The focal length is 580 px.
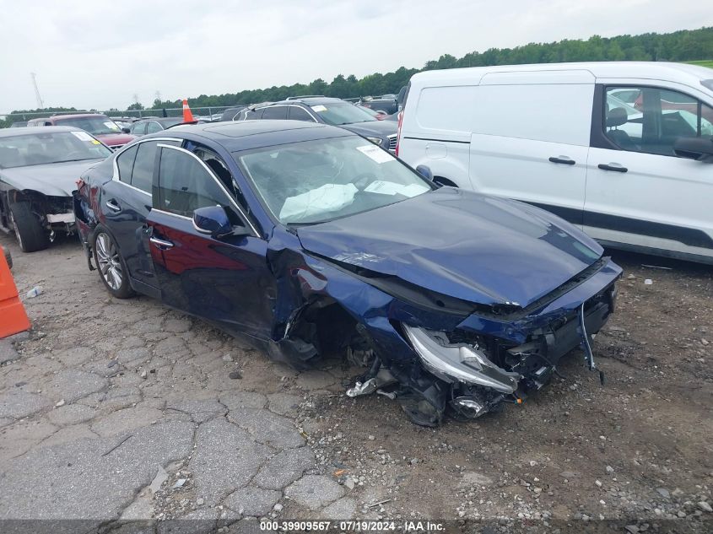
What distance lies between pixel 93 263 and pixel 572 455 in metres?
5.56

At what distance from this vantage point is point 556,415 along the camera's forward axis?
3303mm

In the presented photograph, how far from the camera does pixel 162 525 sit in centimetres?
275

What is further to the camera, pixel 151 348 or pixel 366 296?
pixel 151 348

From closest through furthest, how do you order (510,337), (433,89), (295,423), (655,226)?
(510,337)
(295,423)
(655,226)
(433,89)

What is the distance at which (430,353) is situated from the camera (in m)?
3.00

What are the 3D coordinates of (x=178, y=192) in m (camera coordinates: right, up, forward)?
(-1.37, 0.57, 4.45)

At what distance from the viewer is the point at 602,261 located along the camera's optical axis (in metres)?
3.67

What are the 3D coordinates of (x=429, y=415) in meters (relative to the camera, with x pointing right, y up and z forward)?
(0.41, -0.83, 3.25)

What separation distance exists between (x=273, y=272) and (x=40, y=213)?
5428mm

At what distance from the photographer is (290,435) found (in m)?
3.36

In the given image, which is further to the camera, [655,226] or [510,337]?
[655,226]

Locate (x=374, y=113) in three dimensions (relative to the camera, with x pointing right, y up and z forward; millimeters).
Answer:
(444, 3844, 14508)

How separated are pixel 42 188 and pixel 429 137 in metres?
4.96

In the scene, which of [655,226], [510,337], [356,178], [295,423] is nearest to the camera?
[510,337]

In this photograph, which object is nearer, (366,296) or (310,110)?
(366,296)

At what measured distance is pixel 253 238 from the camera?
3.76m

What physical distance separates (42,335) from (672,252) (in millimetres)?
5626

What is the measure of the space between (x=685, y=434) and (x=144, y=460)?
294cm

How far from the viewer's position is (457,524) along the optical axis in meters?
2.59

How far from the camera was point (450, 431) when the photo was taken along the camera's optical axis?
3.21 meters

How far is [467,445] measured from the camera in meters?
3.11

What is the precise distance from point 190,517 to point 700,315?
397 centimetres
